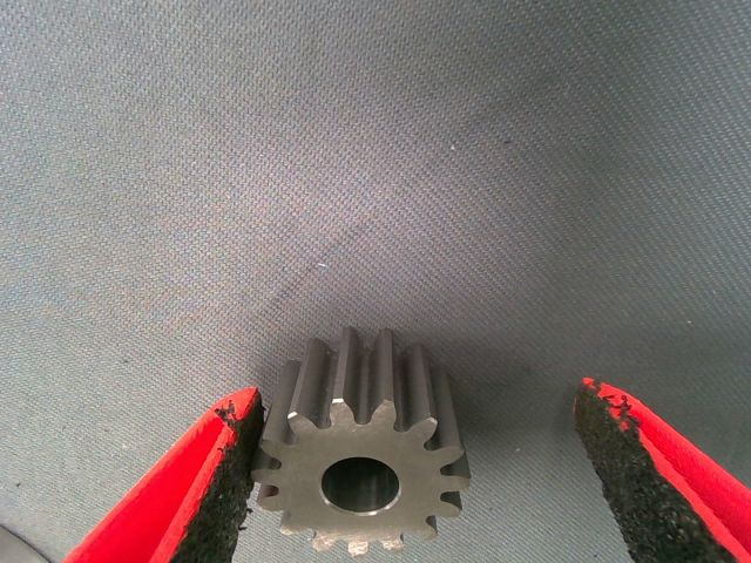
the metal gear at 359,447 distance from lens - 7.7 cm
